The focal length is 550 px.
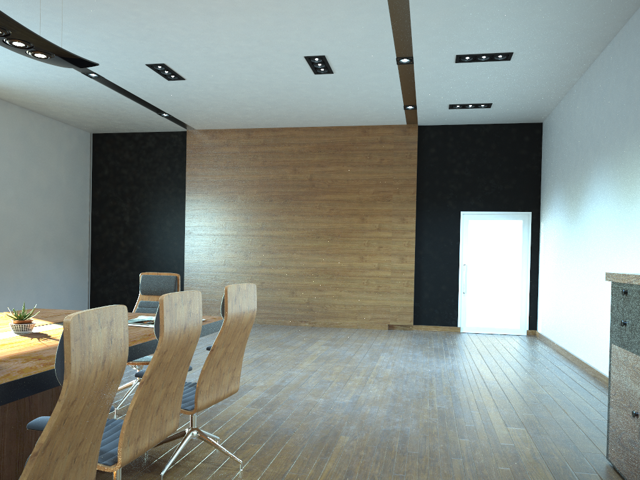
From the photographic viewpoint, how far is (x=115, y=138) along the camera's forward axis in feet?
36.6

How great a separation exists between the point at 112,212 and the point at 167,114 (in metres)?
2.70

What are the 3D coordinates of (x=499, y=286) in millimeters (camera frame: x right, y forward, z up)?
(3169, 9799, -371)

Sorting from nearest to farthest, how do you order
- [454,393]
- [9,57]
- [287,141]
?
[454,393], [9,57], [287,141]

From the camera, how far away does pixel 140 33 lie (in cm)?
609

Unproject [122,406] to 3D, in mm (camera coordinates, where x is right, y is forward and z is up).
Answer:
(-1667, 4665, -1188)

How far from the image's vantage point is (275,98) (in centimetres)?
849

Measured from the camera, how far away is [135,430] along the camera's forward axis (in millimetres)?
2379

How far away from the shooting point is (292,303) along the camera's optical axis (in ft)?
34.1

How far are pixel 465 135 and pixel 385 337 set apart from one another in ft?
12.7

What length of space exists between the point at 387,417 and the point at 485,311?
586 cm

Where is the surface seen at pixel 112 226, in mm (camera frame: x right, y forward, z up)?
(-4202, 11195, 789)

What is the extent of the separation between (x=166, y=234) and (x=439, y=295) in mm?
5413

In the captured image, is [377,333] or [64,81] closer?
[64,81]

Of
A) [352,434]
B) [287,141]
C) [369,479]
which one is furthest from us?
[287,141]

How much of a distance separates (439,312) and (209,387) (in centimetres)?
730

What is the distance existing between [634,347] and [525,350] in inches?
199

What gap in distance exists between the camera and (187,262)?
35.4 ft

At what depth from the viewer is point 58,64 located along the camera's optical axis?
3.76 meters

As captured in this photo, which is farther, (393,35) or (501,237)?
(501,237)

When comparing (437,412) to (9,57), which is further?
(9,57)

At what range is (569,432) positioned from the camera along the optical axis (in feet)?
13.8

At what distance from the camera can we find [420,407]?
485 centimetres
